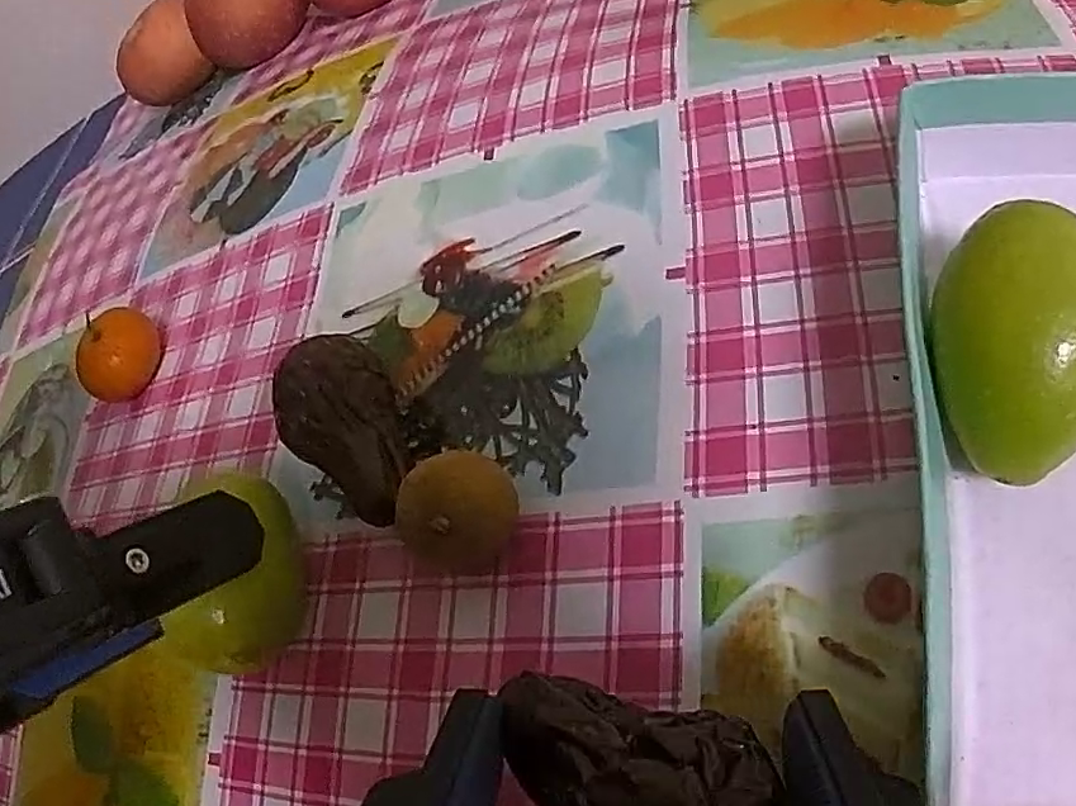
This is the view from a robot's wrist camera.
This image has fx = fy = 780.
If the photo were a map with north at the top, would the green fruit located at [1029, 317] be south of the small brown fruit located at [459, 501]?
No
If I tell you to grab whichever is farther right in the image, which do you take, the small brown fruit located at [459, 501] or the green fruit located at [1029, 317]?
The green fruit
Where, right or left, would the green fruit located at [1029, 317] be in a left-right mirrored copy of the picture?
Left
